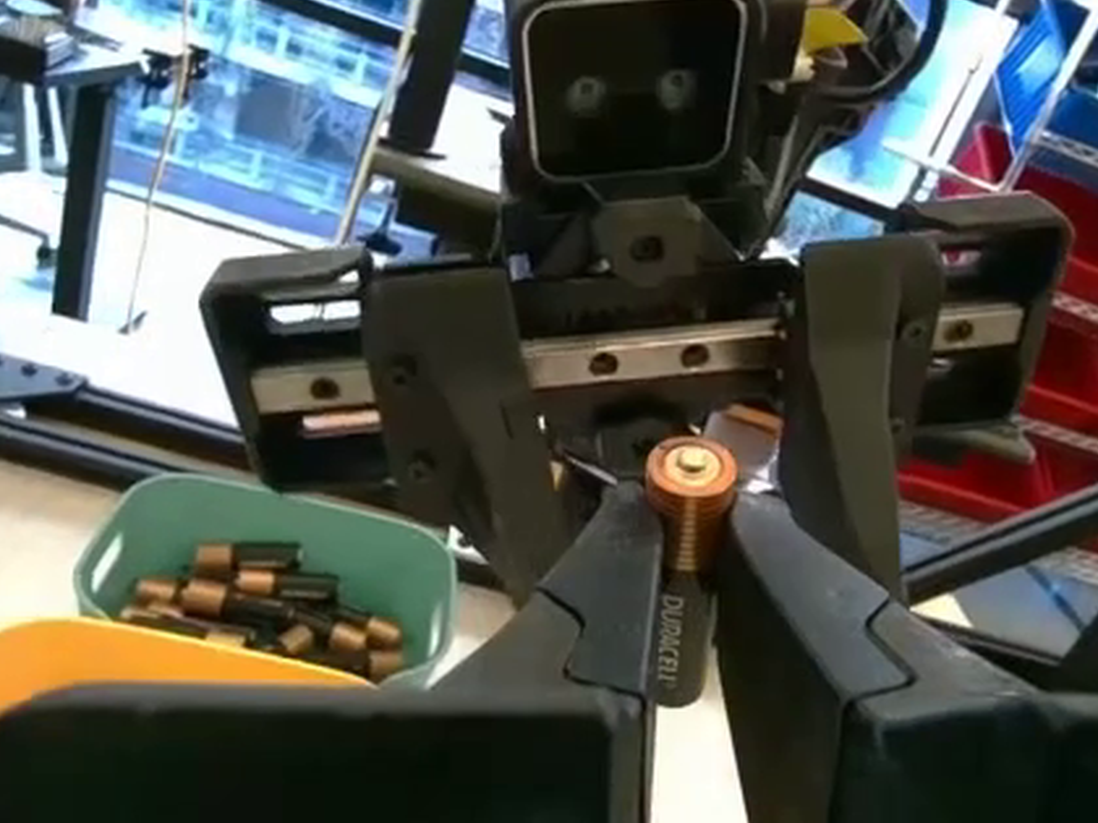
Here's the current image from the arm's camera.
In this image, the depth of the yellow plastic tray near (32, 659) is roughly 0.307 m.
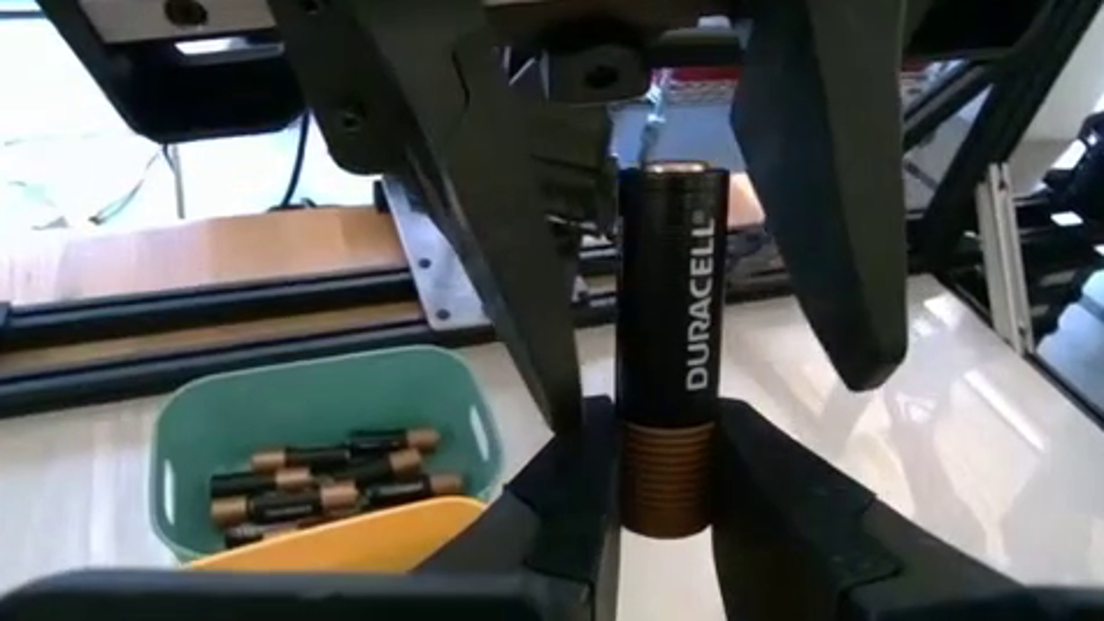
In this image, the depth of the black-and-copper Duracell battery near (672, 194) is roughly 0.089 m.
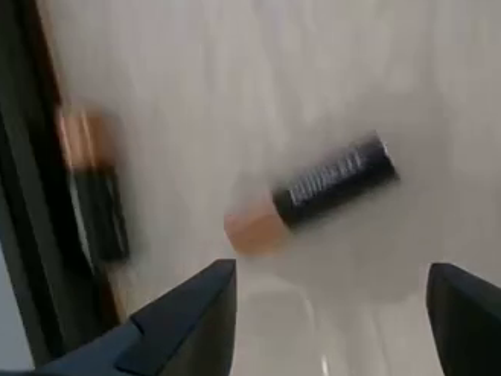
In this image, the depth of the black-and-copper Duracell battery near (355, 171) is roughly 0.131 m.
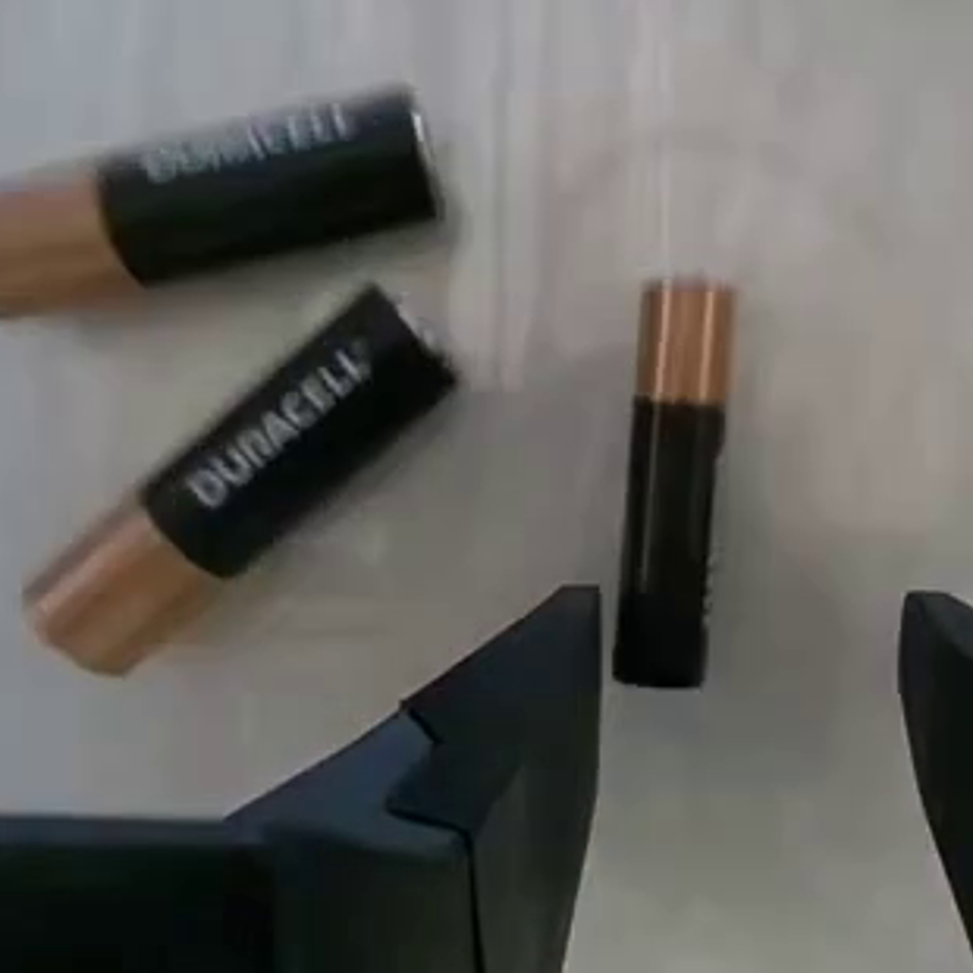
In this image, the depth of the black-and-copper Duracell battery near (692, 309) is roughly 0.109 m.
